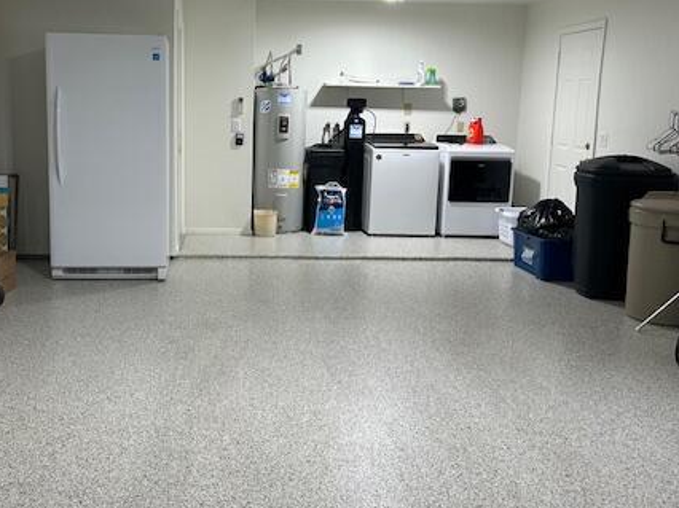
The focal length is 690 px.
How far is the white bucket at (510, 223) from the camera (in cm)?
680.1
